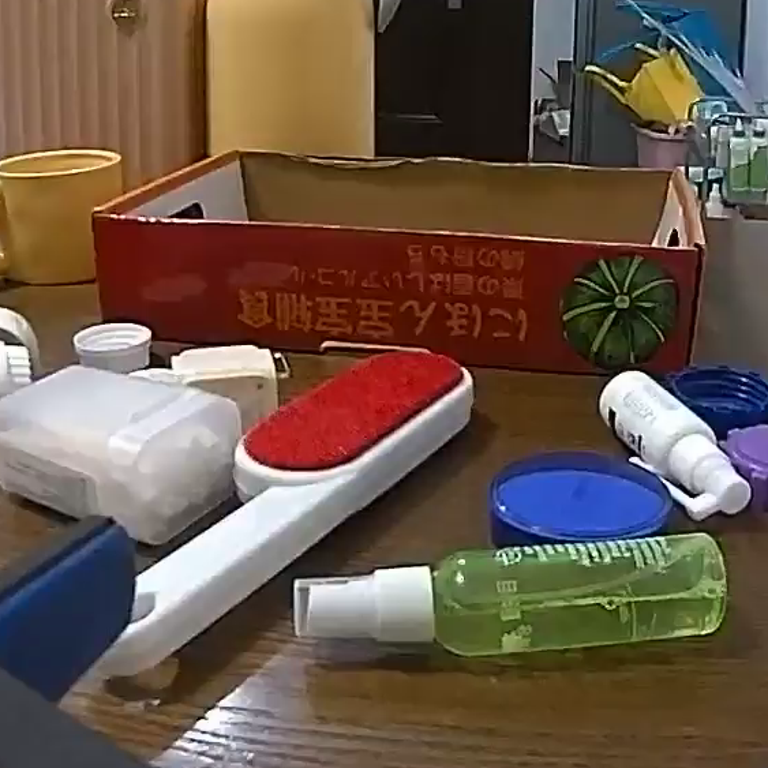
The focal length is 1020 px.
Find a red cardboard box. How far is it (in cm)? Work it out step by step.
Location: (499, 268)
Edges: (96, 245), (701, 275)
Size in pixels = sqrt((701 - 96)**2 + (275 - 245)**2) = 606 px
Physical size ~ 31.9 cm
Distance from the camera = focal length * physical size / size in pixels = 1020 * 31.9 / 606 = 53.7 cm
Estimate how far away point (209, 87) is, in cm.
78.3
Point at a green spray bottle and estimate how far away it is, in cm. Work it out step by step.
Location: (658, 588)
Edges: (294, 619), (727, 583)
Size in pixels = sqrt((727 - 294)**2 + (619 - 583)**2) = 434 px
Physical size ~ 12.7 cm
Distance from the camera = focal length * physical size / size in pixels = 1020 * 12.7 / 434 = 29.8 cm
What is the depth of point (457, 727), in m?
0.260
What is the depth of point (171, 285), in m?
0.530
